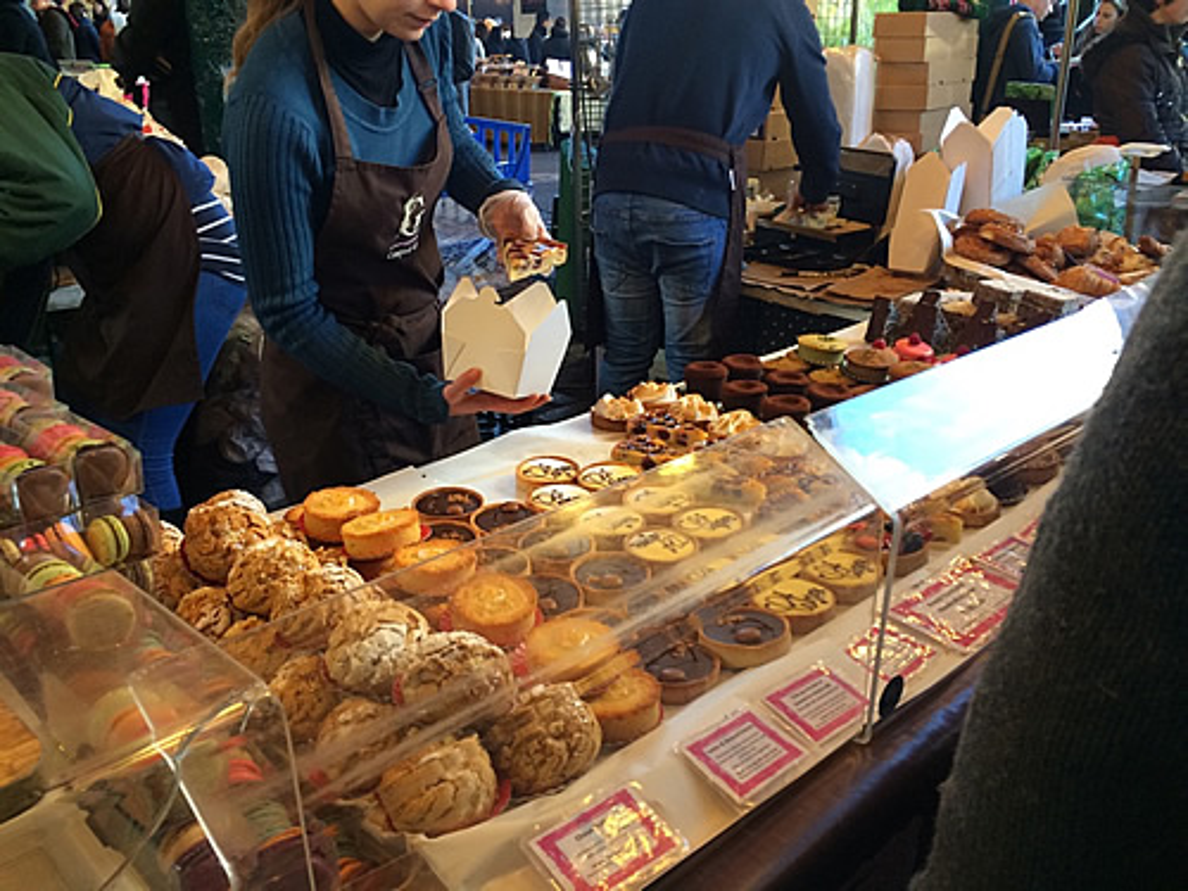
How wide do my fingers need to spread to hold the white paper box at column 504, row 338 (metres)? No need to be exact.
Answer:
Around 0.1m, I'd say.
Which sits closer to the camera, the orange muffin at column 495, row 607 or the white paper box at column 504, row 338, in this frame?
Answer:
Should be the orange muffin.
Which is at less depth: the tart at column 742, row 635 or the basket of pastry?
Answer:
The tart is in front.
